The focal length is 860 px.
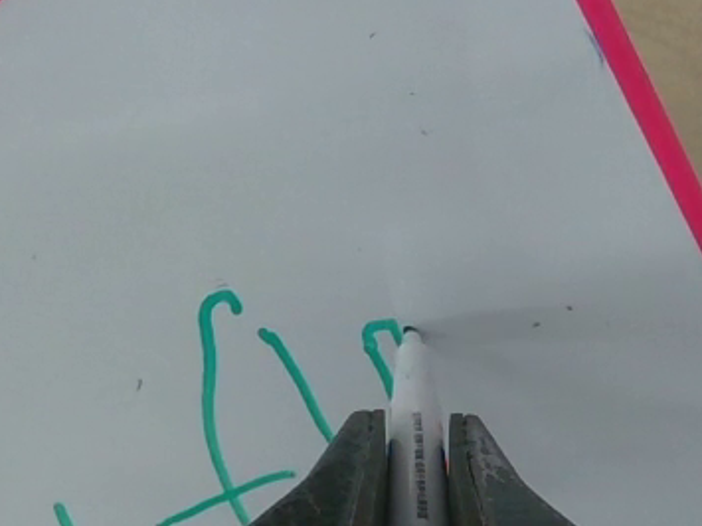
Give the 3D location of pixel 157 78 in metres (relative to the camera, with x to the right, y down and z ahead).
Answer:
(-0.037, -0.035, 0.170)

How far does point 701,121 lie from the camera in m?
0.298

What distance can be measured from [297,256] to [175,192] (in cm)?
2.8

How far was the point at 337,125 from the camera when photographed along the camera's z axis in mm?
172

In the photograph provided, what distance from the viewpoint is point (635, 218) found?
0.580 ft

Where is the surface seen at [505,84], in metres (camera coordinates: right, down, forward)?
(0.030, -0.035, 0.167)

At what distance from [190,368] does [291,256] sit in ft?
0.116

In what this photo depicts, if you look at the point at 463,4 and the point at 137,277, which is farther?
the point at 137,277

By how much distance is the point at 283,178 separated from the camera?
177mm

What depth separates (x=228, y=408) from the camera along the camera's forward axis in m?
0.198

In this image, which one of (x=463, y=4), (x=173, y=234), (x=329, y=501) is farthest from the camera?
(x=173, y=234)

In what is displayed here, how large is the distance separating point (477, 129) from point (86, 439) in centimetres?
11.3

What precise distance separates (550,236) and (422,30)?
1.97 inches

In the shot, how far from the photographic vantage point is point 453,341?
7.45 inches

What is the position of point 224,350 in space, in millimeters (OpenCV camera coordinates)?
(-27, 19, 192)

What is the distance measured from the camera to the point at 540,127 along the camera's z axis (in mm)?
170

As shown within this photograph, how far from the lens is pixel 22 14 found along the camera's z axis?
16.7cm

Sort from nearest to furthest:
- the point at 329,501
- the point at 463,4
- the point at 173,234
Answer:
the point at 329,501, the point at 463,4, the point at 173,234

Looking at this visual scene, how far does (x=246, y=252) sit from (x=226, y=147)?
2.3 cm

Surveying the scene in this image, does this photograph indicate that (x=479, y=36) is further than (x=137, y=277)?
No

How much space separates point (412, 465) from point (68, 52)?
0.340 feet

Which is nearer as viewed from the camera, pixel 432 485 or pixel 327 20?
pixel 432 485

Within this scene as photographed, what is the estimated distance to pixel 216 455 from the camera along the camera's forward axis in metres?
0.203
